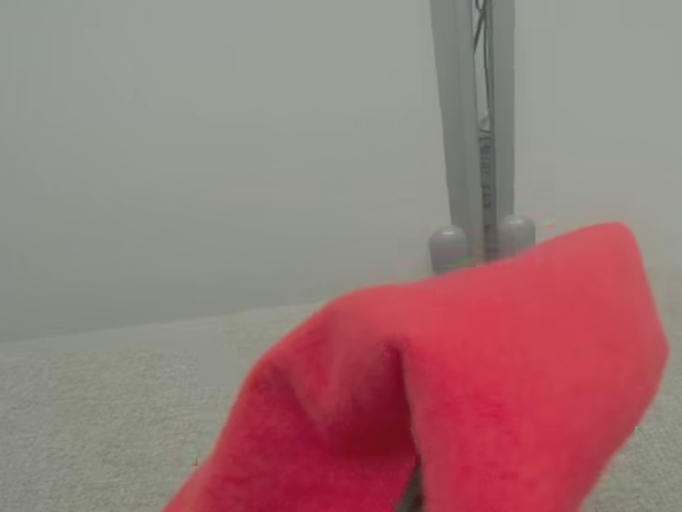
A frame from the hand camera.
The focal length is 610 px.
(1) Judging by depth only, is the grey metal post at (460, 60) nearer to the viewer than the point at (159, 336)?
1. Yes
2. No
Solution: 2
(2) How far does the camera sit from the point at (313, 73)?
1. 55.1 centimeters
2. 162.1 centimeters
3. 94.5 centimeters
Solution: 1
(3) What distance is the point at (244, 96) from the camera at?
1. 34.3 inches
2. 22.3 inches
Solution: 2
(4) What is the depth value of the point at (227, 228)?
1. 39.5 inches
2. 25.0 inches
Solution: 2
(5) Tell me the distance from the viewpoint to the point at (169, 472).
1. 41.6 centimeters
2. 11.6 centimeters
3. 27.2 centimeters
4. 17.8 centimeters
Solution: 3
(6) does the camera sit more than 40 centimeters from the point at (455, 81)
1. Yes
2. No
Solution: 1
